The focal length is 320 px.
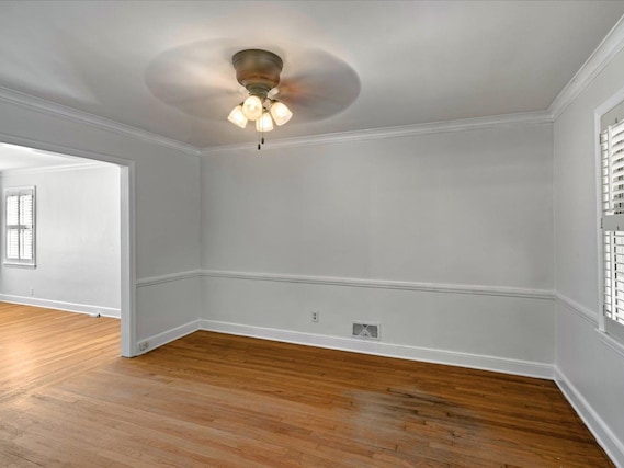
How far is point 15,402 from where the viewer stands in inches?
105

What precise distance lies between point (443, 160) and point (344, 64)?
1684 mm

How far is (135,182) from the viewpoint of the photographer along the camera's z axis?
3.63 m

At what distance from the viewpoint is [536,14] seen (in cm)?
155

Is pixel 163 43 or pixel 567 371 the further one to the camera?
pixel 567 371

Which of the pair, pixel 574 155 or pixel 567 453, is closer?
pixel 567 453

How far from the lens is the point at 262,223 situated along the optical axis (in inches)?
162

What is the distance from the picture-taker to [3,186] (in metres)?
6.37

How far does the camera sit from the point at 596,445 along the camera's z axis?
1.98 meters

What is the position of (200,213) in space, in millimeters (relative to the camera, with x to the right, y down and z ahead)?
(-1551, -291, 4494)

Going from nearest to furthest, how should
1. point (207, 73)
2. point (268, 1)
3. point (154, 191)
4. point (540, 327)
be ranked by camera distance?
point (268, 1), point (207, 73), point (540, 327), point (154, 191)

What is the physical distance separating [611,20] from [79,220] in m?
6.78

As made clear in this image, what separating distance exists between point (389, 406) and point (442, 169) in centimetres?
231

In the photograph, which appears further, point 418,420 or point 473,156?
point 473,156

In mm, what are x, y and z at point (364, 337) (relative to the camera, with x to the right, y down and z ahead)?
(607, 1177, 3601)

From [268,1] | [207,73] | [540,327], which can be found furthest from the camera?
[540,327]

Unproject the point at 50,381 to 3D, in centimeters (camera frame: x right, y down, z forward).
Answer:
(-240, 137, 303)

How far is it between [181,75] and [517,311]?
3.54 m

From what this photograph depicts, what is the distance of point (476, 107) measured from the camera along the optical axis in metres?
2.82

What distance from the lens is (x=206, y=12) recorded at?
160 centimetres

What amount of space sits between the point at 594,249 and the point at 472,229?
1.16 metres

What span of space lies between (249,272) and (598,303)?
3484mm

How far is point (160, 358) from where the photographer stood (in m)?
3.53
